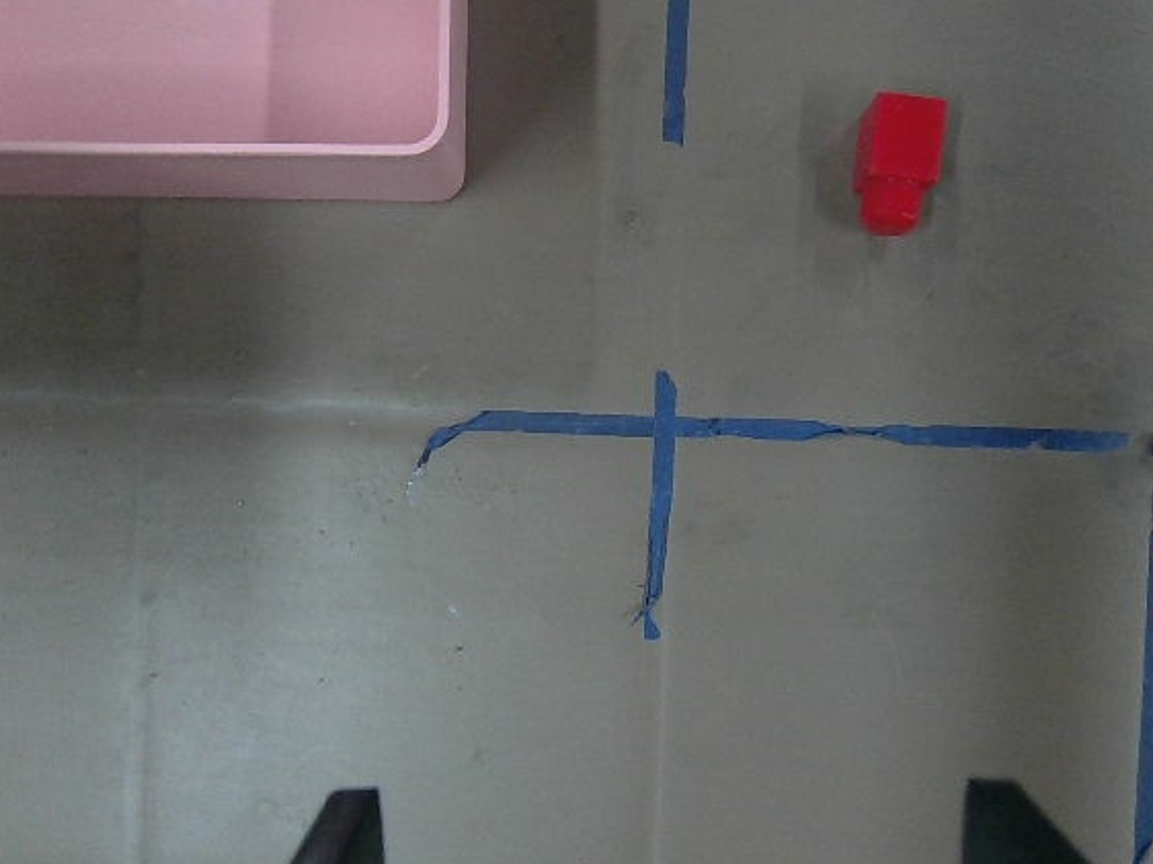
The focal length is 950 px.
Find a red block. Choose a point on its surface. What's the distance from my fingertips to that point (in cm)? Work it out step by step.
Where the fingertips would meet: pixel (667, 805), depth ≈ 16.0 cm
Red block: pixel (897, 159), depth ≈ 42.1 cm
Forward = object depth - fingertip depth = 42.1 - 16.0 = 26.1 cm
Right of the fingertips ≈ 12.1 cm
Down from the fingertips ≈ -19.1 cm
Distance = sqrt(forward^2 + right^2 + down^2) = sqrt(26.1^2 + 12.1^2 + (-19.1)^2) = 34.5 cm
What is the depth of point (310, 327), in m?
0.457
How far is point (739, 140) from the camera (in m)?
0.453
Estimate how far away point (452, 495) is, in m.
0.457
